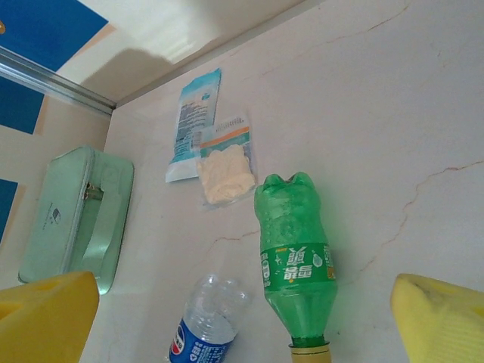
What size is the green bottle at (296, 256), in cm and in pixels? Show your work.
Actual span ≈ 13.9 cm
Edge pixels: (288, 179), (307, 347)
Apparent span = √((307 − 288)² + (347 − 179)²) = 169 px
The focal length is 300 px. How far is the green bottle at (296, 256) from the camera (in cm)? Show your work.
Distance = focal length × actual span / apparent span = 300 × 13.9 / 169 = 24.7 cm
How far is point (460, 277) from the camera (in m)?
0.207
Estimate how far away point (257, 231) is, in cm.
33.5
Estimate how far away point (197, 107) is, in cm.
45.6
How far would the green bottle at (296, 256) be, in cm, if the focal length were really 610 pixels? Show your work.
Distance = focal length × actual span / apparent span = 610 × 13.9 / 169 = 50.2 cm
